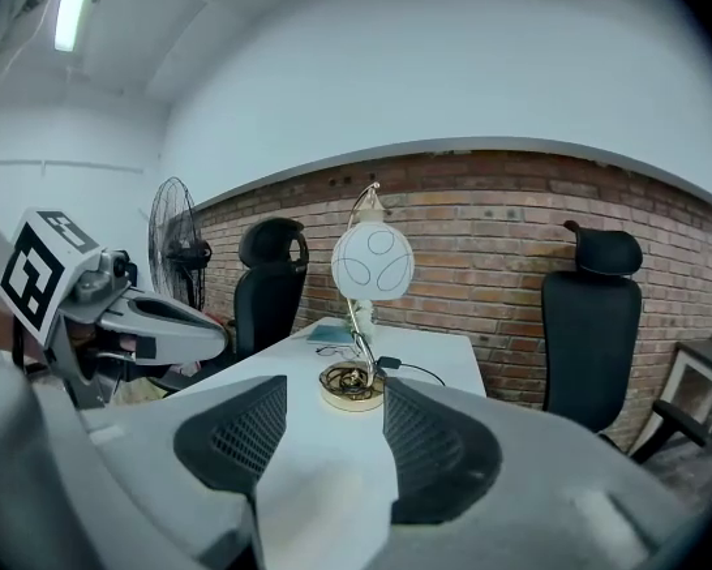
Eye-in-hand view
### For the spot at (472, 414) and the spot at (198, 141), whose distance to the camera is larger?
spot at (198, 141)

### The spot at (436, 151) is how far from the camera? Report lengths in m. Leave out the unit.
0.653

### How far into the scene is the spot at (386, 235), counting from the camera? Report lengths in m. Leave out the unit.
0.265

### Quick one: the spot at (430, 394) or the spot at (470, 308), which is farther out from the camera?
spot at (470, 308)

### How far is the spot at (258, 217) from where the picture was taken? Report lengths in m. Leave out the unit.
1.060

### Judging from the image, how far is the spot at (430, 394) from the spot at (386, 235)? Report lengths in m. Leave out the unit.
0.217

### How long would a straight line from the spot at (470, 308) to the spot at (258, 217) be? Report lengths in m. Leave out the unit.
1.176

